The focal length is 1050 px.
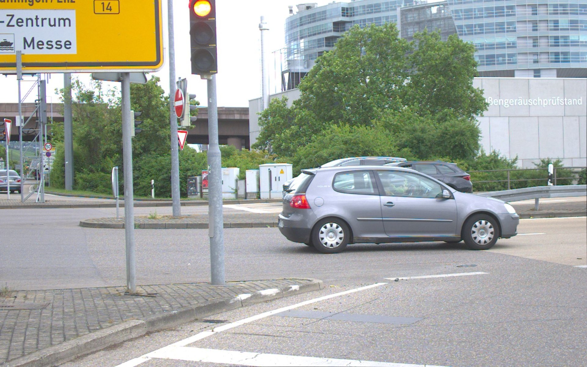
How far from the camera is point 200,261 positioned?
54.6 feet

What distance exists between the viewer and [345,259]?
55.0 ft

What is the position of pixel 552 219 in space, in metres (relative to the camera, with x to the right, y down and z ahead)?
(6.52, 0.98, 26.11)

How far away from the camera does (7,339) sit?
819cm

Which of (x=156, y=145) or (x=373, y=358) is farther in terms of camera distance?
(x=156, y=145)

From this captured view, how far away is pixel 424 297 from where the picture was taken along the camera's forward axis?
11.9 m

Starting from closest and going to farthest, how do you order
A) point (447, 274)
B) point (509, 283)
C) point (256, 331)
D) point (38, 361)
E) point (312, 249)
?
point (38, 361) → point (256, 331) → point (509, 283) → point (447, 274) → point (312, 249)

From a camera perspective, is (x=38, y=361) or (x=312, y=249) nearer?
(x=38, y=361)

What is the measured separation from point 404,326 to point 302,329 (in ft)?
3.19

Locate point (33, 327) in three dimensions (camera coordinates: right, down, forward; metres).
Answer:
(-2.18, 1.24, 8.85)

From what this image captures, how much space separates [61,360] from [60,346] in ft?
1.45

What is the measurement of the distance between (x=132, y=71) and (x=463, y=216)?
26.9 feet

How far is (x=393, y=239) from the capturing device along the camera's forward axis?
17396mm

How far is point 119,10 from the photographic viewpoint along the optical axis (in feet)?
36.5

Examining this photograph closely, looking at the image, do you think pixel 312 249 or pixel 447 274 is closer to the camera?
pixel 447 274

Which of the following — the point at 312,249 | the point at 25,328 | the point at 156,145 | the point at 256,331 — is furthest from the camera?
the point at 156,145

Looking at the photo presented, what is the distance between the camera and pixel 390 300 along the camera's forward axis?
11.6 m

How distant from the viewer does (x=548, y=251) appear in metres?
17.4

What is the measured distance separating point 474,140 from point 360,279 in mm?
40598

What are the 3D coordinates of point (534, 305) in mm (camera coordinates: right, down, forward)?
(2586, 1325, 11160)

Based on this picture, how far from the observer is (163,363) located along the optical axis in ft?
25.5

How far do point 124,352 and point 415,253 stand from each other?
988 cm

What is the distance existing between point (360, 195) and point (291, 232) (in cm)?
129
